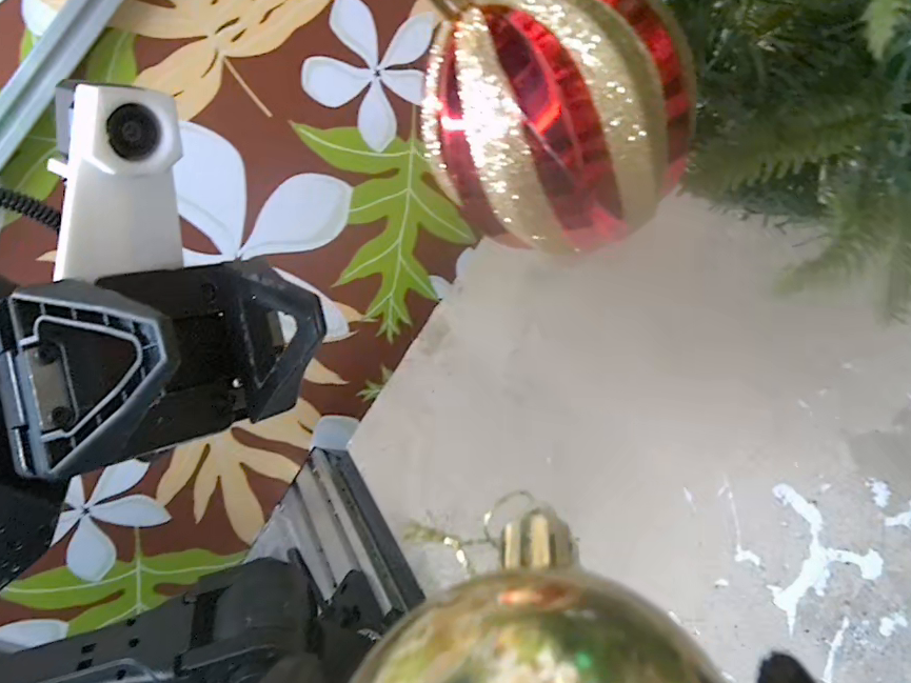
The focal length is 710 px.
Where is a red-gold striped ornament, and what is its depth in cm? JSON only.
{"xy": [560, 80], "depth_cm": 16.5}
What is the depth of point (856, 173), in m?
0.20
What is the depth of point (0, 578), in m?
0.36
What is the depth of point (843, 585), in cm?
35.9
